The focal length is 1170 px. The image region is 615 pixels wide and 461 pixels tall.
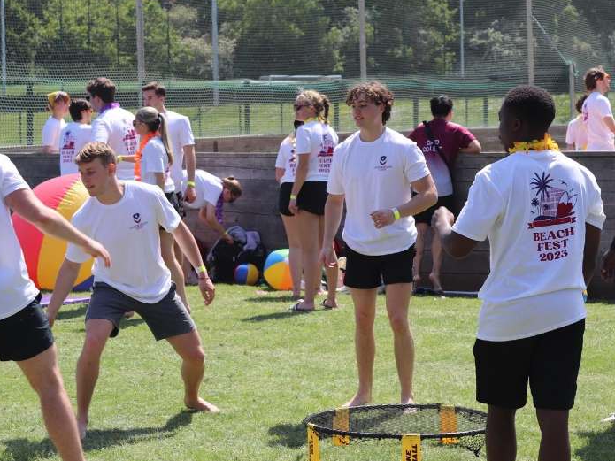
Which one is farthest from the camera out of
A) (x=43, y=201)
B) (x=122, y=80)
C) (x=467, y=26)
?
(x=467, y=26)

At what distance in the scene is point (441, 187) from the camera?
11478 millimetres

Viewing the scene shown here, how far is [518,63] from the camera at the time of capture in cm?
2525

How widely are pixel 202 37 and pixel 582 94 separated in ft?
26.9

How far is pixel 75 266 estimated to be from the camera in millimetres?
6498

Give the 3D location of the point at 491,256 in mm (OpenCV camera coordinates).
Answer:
(719, 100, 4603)

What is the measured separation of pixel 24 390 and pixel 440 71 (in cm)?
1972

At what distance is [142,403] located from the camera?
724 centimetres

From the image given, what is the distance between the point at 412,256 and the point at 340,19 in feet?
60.5

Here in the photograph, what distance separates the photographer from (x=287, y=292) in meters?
12.1

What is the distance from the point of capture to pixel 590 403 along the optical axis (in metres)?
7.02

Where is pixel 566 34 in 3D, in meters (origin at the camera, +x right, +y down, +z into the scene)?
(5.76, -4.34, 26.22)

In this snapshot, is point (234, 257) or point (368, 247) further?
point (234, 257)

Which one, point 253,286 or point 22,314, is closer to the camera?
point 22,314

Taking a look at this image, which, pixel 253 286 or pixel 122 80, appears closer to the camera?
pixel 253 286

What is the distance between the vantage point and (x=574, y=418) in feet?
22.0

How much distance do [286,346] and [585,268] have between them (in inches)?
176

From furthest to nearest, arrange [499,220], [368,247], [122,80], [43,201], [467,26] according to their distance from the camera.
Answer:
[467,26] → [122,80] → [43,201] → [368,247] → [499,220]

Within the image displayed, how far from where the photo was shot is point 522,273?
14.7ft

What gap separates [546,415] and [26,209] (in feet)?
7.34

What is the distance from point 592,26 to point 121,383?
22.0m

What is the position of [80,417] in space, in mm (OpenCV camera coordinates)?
(-1248, 1025, 6400)

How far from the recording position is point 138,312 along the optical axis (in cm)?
654
